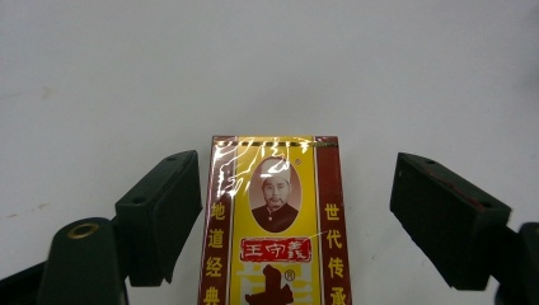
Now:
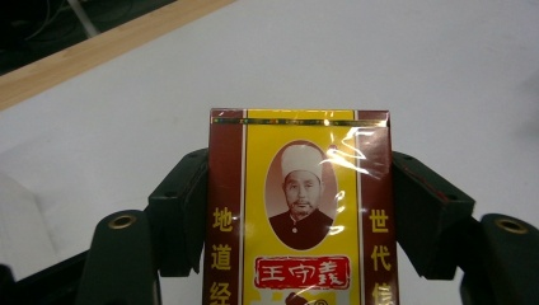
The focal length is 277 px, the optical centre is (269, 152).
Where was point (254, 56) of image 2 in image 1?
out of view
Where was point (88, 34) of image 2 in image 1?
out of view
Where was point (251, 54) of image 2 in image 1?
out of view
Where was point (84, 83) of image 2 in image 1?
out of view
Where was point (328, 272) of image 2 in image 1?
moved
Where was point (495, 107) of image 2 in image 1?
[496, 49]
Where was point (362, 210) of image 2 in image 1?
moved
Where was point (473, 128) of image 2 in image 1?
[467, 82]
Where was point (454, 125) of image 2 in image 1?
[443, 78]
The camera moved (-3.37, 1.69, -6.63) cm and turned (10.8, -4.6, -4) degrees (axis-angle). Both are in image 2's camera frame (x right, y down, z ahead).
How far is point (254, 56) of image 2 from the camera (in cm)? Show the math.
Same point in image 1: out of view, so can't triangulate
Estimated depth ≈ 28.7 cm
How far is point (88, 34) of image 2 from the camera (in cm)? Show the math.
Same point in image 1: out of view, so can't triangulate
Estimated depth ≈ 126.7 cm
